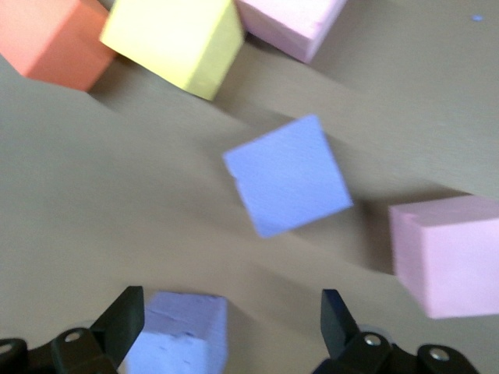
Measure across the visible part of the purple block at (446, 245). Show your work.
Actual size ≈ 8.1 cm
Opposite edges: (443, 199), (452, 316)
Size in pixels = √((452 − 443)² + (316 − 199)²) = 117 px
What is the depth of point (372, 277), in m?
0.245
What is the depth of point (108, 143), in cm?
25.6
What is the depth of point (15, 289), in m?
0.292
